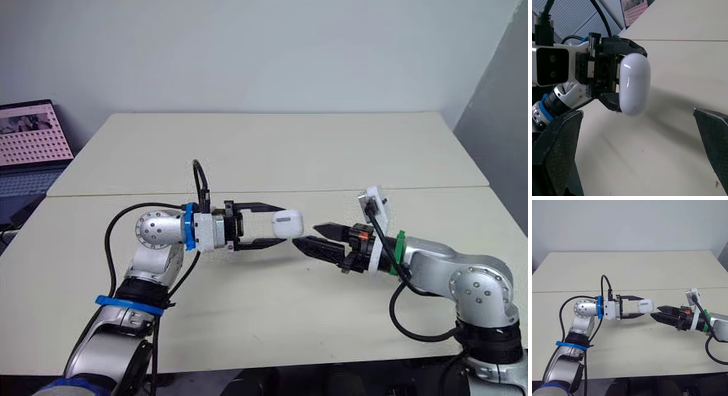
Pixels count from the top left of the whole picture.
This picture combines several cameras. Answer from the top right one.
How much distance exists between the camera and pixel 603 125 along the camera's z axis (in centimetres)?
36.6

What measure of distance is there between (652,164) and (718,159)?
0.548 ft

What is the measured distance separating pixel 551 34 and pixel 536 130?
0.209m

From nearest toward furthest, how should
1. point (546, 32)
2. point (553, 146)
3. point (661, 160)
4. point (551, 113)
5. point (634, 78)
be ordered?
1. point (553, 146)
2. point (634, 78)
3. point (546, 32)
4. point (661, 160)
5. point (551, 113)

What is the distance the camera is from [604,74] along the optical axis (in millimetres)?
195

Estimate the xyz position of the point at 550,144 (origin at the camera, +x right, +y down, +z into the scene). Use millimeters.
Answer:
(-31, 18, 61)

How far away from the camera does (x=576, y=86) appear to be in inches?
10.87

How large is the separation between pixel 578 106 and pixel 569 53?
0.135 meters

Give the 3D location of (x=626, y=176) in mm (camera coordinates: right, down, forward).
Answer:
(-5, 121, 244)

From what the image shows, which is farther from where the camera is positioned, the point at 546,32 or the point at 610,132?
the point at 610,132

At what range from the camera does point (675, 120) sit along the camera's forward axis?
0.254 m

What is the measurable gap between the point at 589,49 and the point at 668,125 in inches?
6.52

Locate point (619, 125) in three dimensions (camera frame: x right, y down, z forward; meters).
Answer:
(-0.023, 0.057, 0.331)

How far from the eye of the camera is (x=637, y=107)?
4.37 inches

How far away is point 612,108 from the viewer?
0.561 ft

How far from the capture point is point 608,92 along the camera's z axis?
7.51 inches

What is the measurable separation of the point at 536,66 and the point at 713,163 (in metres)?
0.171

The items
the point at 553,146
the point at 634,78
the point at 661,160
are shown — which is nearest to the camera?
the point at 553,146

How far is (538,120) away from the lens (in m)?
0.301

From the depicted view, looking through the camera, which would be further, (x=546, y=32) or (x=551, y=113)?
(x=551, y=113)

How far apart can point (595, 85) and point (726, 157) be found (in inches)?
6.03

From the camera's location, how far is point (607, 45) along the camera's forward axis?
0.568 ft

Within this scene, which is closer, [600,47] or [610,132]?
[600,47]
